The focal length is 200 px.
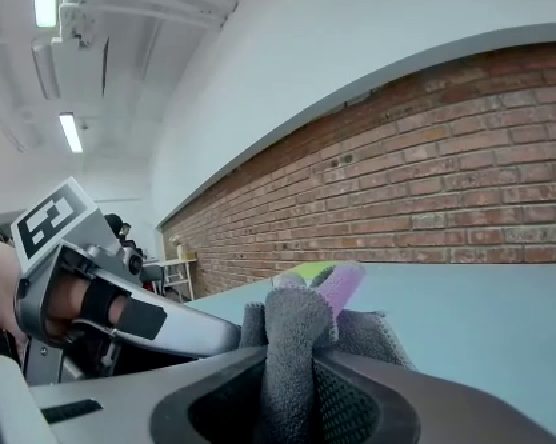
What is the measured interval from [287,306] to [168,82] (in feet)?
11.184

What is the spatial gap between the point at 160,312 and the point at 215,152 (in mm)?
1557

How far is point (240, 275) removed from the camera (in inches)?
62.67

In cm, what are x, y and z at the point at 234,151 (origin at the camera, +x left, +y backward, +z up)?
(28.4, -127.1, 45.8)

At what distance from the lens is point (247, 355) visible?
0.079 meters

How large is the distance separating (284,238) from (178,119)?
228.1 cm

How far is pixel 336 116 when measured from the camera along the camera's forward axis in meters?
0.846

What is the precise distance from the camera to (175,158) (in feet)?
7.938

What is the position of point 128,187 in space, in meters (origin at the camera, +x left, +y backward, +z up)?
(3.314, -3.948, 0.842)

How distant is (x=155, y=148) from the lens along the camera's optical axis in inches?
149.24

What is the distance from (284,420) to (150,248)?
16.399ft

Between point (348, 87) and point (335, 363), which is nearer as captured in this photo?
point (335, 363)

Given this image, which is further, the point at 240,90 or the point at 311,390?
the point at 240,90

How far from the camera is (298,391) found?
0.217ft

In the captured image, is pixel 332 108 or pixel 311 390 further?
pixel 332 108

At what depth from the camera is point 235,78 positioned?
4.077 ft

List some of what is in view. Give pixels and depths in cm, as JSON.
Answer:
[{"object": "brick wall", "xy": [470, 198], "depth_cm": 47.4}, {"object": "cloth", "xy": [290, 364], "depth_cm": 7.0}]

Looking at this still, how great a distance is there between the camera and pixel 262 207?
4.283 feet
